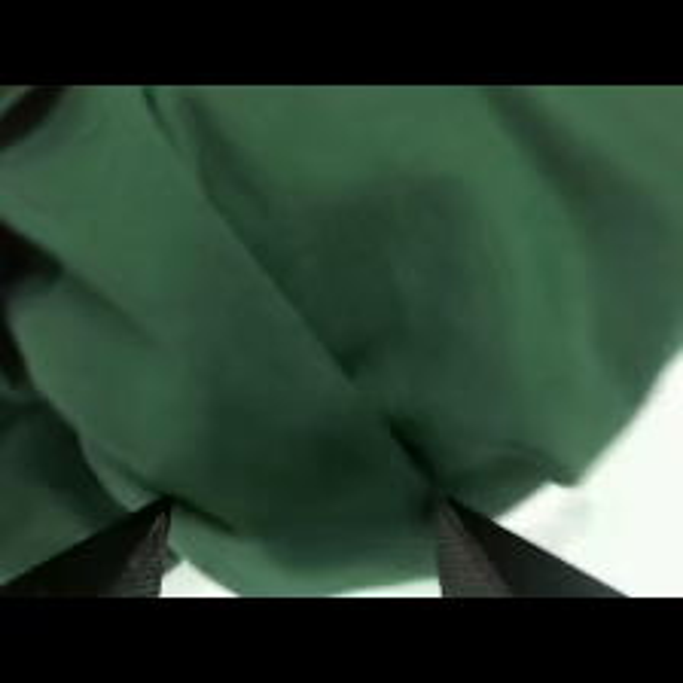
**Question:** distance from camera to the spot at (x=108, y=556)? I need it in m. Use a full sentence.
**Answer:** From where the picture was taken, the spot at (x=108, y=556) is about 0.151 m away.

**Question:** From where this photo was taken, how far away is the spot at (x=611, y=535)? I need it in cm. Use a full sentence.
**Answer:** The distance between the lens and the spot at (x=611, y=535) is 20.5 cm.

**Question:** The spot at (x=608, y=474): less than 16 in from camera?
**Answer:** yes

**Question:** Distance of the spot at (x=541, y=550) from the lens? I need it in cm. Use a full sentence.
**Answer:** Looking through the camera, the spot at (x=541, y=550) is about 15.5 cm away.

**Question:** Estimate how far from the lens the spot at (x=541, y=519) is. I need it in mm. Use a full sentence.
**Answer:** Looking through the camera, the spot at (x=541, y=519) is about 215 mm away.

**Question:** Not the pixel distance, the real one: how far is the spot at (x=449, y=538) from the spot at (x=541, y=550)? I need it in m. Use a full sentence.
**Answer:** The 3D distance between the spot at (x=449, y=538) and the spot at (x=541, y=550) comes to 0.030 m.

